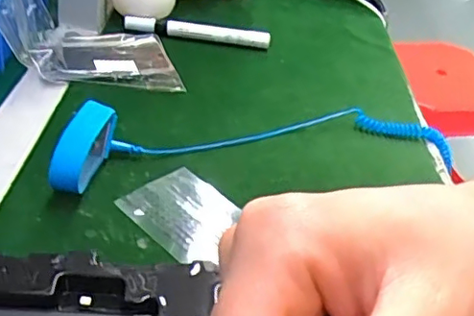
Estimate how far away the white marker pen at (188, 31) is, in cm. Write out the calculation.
Edges: (123, 21), (270, 41)
Actual size across the line of sight ≈ 14.6 cm
Size in the image = √((270 − 123)² + (41 − 21)²) = 148 px
Focal length ≈ 590 px
Depth = focal length × actual size / size in the image = 590 × 14.6 / 148 = 58.2 cm
